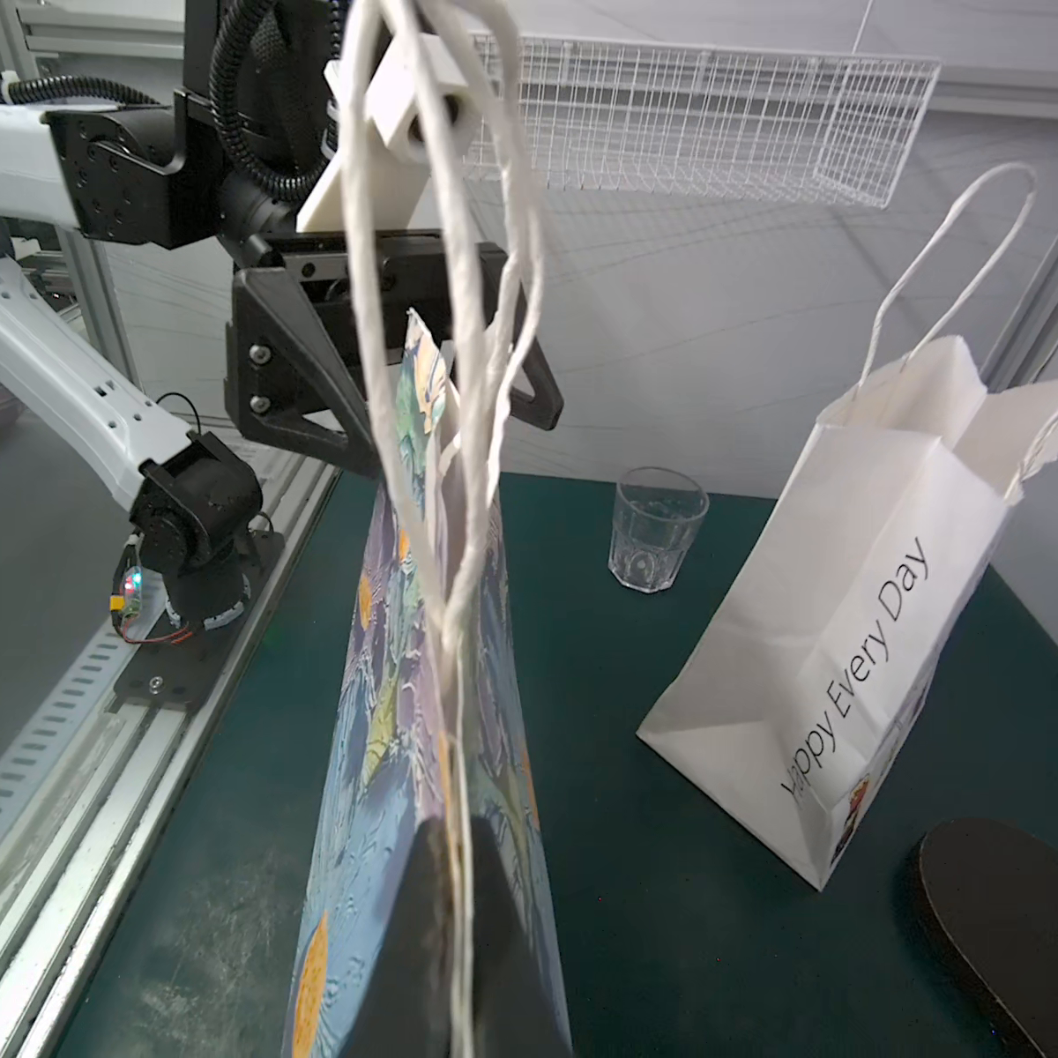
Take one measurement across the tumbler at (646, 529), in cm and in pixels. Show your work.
True size ≈ 7.6 cm
Edge pixels: (611, 525), (696, 535)
Size in the image = √((696 − 611)² + (535 − 525)²) = 86 px
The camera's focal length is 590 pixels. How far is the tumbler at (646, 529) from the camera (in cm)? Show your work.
Distance = focal length × true size / size in the image = 590 × 7.6 / 86 = 52.1 cm
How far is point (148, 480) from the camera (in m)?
0.411
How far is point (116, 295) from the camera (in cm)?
72.3
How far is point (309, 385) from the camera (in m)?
0.224
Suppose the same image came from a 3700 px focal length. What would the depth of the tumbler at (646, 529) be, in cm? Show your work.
Distance = focal length × true size / size in the image = 3700 × 7.6 / 86 = 327.0 cm
